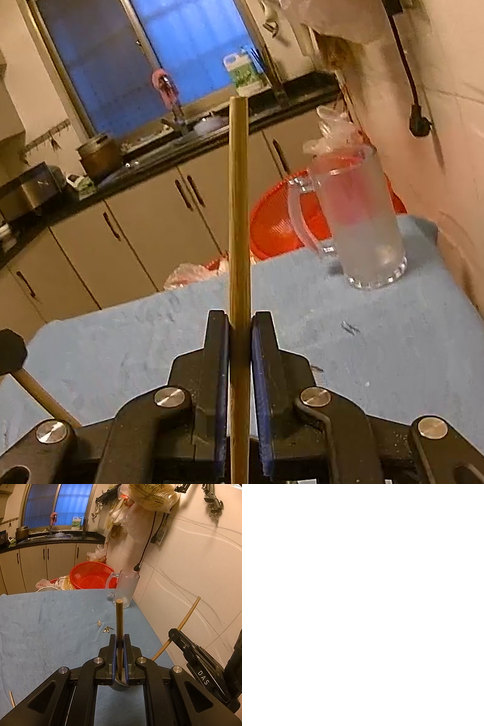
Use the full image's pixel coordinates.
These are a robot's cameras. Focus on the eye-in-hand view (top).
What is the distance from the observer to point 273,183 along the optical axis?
4.882ft

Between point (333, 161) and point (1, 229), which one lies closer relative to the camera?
point (333, 161)

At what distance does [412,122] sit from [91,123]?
2.015m

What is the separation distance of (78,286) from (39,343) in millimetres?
1187

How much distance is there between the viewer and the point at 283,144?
1414 millimetres

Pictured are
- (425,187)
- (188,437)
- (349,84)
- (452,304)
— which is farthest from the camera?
(349,84)

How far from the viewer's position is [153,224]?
161.1cm

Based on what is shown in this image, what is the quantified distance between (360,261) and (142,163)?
1.501 meters

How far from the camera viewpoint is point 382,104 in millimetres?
822

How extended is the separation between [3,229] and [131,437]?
200.7cm

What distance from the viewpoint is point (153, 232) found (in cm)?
162.9

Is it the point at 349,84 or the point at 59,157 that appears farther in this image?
the point at 59,157

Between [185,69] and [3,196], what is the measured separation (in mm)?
1196

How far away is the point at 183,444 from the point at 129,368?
0.440m

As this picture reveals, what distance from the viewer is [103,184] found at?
1705mm

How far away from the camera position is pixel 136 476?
0.057 meters

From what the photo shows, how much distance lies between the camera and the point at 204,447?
0.069 metres

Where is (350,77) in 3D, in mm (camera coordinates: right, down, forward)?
(333, -494, 1040)

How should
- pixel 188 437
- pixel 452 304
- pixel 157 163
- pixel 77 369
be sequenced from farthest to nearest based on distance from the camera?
pixel 157 163, pixel 77 369, pixel 452 304, pixel 188 437

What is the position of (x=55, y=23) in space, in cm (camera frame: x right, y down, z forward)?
(-112.6, -130.8, 181.0)

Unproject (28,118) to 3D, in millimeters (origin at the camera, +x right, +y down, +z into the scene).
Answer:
(-1301, -736, 1955)

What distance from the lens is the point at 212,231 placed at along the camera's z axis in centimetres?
161.1

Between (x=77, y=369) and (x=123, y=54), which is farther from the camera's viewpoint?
(x=123, y=54)
